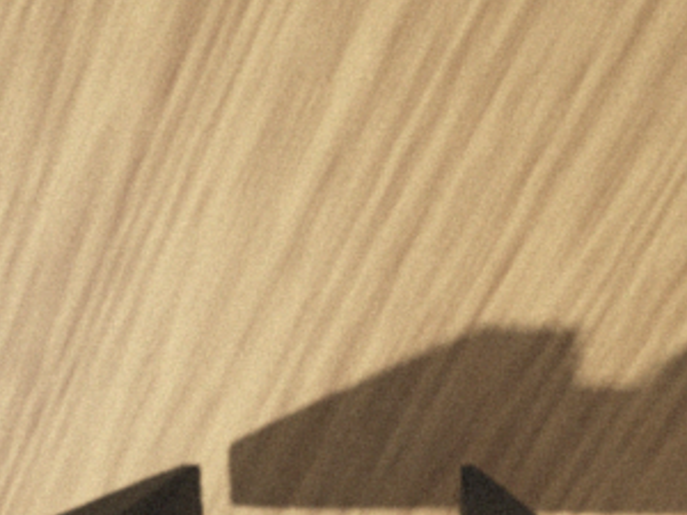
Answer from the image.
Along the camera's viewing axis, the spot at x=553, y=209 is 17 cm out.
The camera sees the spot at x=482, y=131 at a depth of 17 cm.
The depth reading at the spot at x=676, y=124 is 16 cm.
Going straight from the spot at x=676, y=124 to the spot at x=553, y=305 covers 5 cm.
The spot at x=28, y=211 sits 18 cm from the camera.
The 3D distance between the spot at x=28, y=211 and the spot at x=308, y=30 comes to 8 cm.
